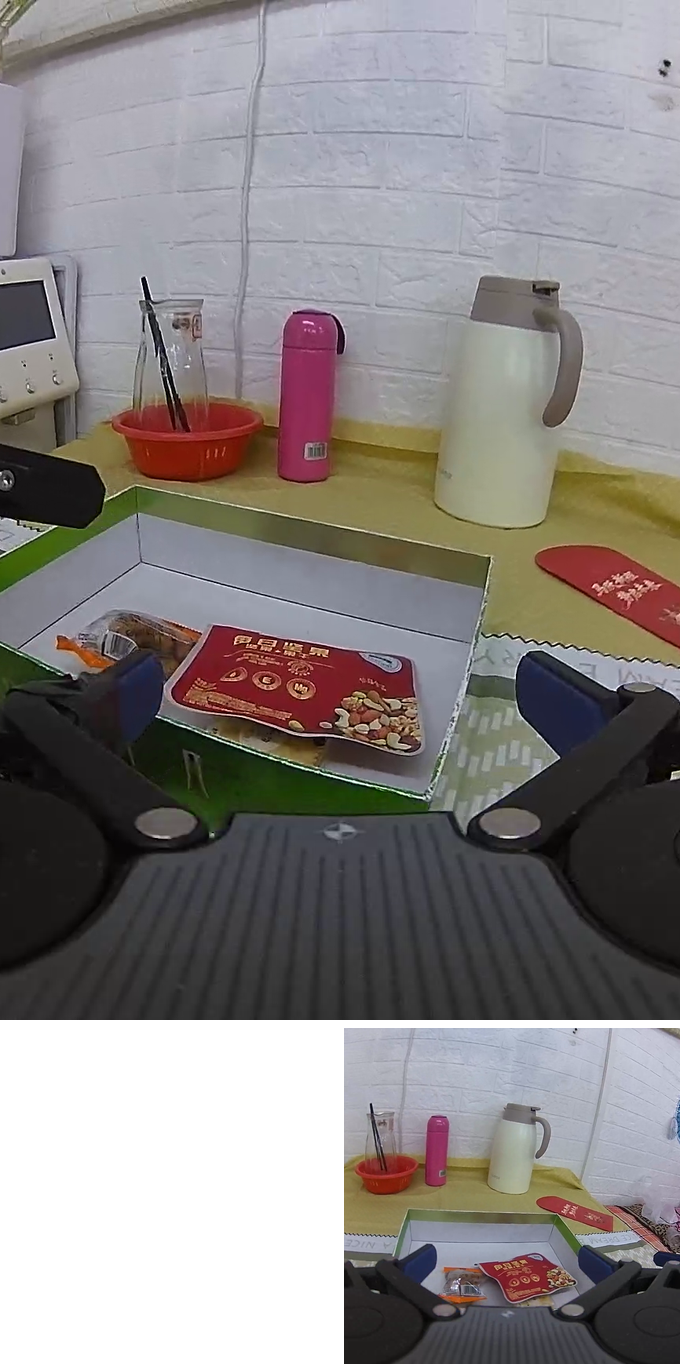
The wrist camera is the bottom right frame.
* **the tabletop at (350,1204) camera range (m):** 0.416
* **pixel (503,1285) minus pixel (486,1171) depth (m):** -0.424
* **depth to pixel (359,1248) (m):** 0.308
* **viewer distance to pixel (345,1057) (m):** 0.414
